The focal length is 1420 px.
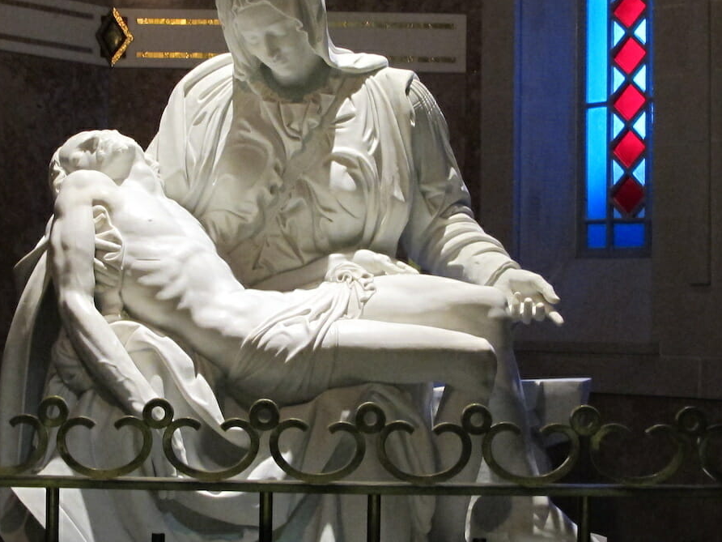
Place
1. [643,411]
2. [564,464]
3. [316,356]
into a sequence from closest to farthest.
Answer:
[564,464]
[316,356]
[643,411]

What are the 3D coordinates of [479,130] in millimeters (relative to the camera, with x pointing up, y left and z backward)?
(667, -561, -6733)

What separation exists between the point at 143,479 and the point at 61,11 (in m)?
4.73

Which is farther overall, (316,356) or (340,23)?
(340,23)

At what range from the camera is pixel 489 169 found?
6.68m

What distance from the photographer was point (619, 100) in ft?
21.9

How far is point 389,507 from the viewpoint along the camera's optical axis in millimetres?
3307

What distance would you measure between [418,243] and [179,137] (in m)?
0.74

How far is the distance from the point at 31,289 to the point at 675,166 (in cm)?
345

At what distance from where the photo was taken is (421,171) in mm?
4030

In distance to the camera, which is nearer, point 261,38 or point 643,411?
point 261,38

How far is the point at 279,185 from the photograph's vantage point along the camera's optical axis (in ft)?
12.7

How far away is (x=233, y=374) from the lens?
3371mm

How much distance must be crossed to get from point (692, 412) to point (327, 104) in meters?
1.85

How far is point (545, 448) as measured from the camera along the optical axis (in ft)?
12.0

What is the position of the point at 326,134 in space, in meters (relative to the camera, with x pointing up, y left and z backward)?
(0.37, 0.09, -3.90)

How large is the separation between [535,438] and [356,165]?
88cm

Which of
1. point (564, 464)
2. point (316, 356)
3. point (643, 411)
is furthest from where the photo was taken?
point (643, 411)

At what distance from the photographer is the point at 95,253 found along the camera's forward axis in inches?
136

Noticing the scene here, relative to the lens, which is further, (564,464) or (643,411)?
(643,411)

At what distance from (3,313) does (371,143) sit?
9.91 ft

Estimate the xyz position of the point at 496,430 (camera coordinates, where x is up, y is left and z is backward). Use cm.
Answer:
(-26, -22, -233)

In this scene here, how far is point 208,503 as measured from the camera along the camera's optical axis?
325cm
